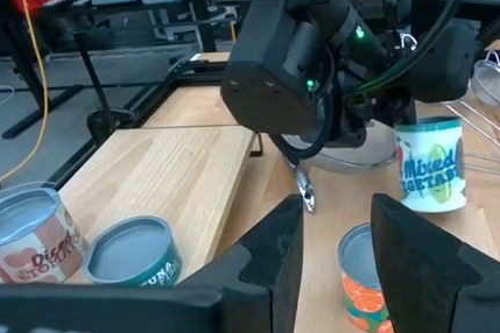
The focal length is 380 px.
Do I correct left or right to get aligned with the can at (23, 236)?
Left
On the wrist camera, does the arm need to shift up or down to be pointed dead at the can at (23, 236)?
Down
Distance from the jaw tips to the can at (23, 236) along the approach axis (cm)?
13.4 centimeters
